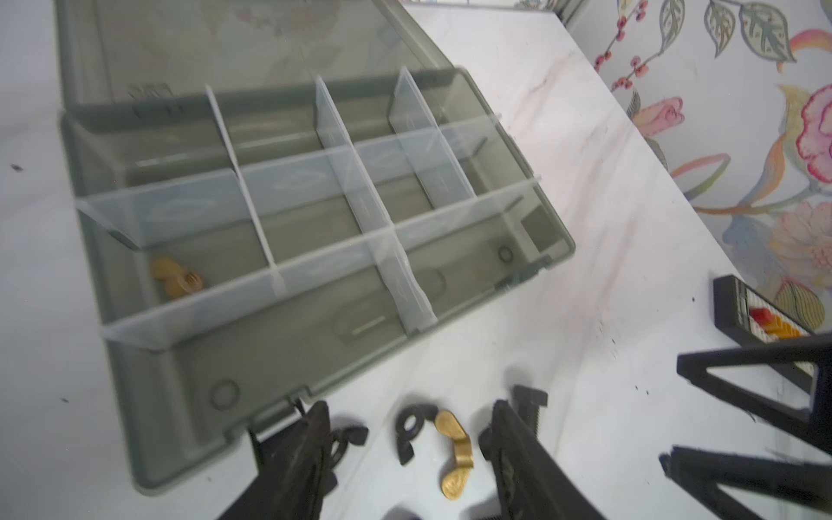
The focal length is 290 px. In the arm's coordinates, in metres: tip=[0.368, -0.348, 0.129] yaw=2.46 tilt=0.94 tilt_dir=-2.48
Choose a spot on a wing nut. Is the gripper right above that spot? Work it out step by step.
Wing nut: at (178, 277)
Where the gripper would land: (357, 409)
Error right in the image ≈ -0.116 m
Error up in the image ≈ 0.068 m
Image right, in the arm's axes = (cos(yaw), sin(yaw)) = (cos(2.46), sin(2.46)) = (-0.777, 0.630)
Image up, in the arm's axes = (-sin(yaw), cos(yaw)) = (-0.630, -0.777)
Move = error right × image right + error up × image up = -0.116 × (-0.777, 0.630) + 0.068 × (-0.630, -0.777) = (0.047, -0.126) m
Target = tip + move = (0.368, -0.348) + (0.047, -0.126) = (0.415, -0.474) m
Length of the move = √(0.047² + (-0.126)²) = 0.134 m
Lined up (within 0.02 m)? 0.134 ≥ 0.02, so no
